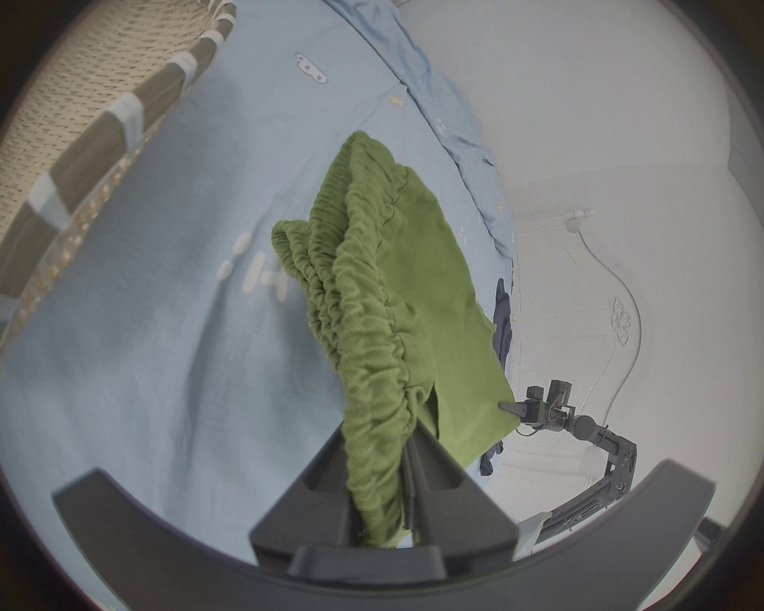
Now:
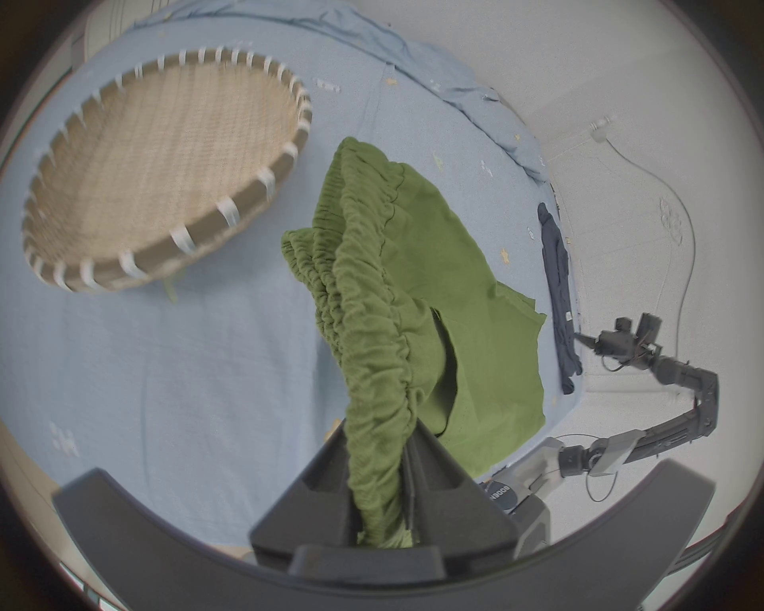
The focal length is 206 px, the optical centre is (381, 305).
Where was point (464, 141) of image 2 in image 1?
[450, 197]
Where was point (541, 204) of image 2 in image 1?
[500, 280]
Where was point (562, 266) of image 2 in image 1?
[504, 346]
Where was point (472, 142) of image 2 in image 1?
[456, 200]
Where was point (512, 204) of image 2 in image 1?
[476, 280]
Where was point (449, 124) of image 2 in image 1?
[439, 173]
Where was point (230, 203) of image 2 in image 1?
moved
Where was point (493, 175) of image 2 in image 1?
[466, 243]
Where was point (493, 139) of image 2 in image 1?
[476, 202]
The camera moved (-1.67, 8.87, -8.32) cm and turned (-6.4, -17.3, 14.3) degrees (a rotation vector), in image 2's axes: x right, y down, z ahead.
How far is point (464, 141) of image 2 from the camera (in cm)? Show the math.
Same point in image 1: (450, 197)
Lens distortion: too large to triangulate
Estimated depth: about 39.9 cm
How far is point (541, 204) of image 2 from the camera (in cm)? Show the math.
Same point in image 1: (500, 280)
Lens distortion: too large to triangulate
Estimated depth: about 62.2 cm
